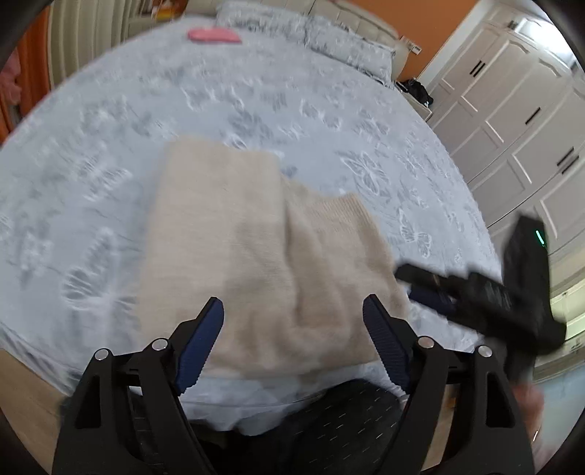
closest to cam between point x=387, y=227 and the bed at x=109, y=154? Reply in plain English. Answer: In this photo, of point x=387, y=227 and the bed at x=109, y=154, the one closer to the camera is the bed at x=109, y=154.
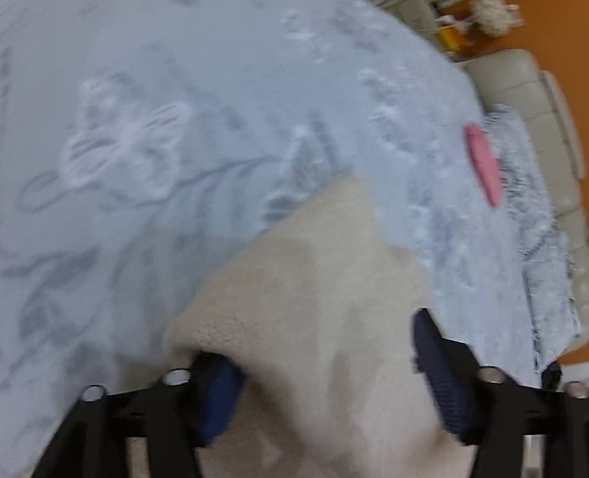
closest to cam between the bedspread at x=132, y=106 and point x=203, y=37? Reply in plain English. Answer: In this photo, of the bedspread at x=132, y=106 and point x=203, y=37, the one closer to the camera is the bedspread at x=132, y=106.
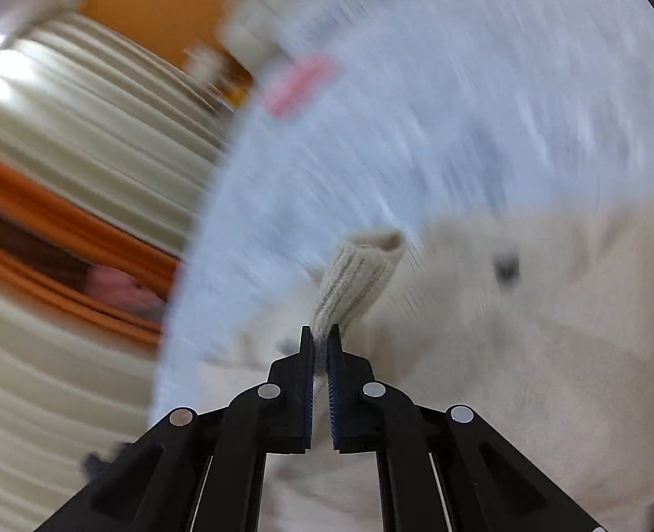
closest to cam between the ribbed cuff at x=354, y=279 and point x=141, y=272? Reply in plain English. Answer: In this photo, of the ribbed cuff at x=354, y=279 and point x=141, y=272, the one closer to the camera is the ribbed cuff at x=354, y=279.
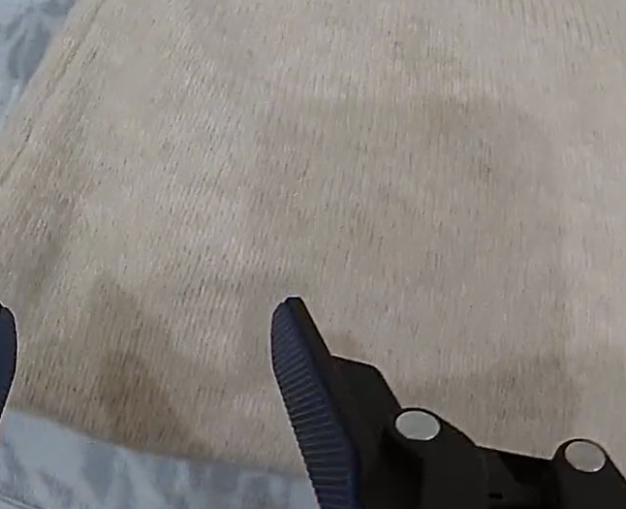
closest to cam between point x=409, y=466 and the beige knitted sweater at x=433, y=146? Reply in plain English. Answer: In this photo, of point x=409, y=466 and the beige knitted sweater at x=433, y=146, the one closer to the camera is point x=409, y=466.
